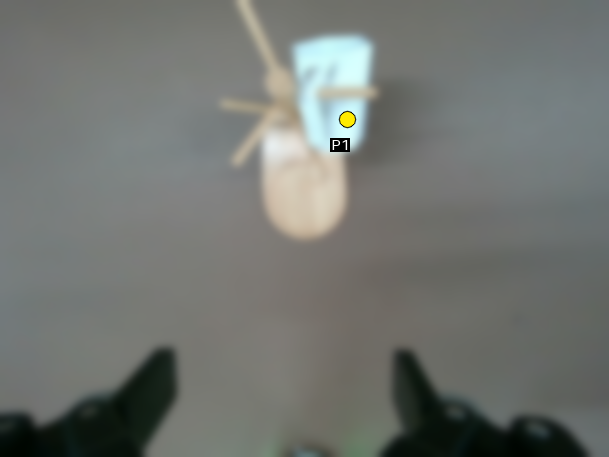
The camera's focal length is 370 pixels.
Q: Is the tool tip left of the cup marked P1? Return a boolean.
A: True
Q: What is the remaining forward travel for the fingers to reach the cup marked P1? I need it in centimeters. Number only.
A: 23.6
